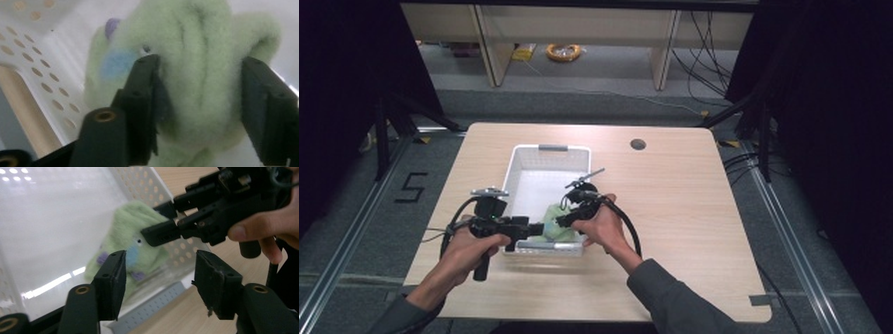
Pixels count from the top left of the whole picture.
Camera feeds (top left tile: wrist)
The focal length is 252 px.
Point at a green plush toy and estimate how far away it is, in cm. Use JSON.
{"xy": [189, 75], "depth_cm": 8.1}
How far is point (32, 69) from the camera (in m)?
0.165
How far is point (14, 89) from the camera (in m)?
0.213
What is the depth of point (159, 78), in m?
0.085
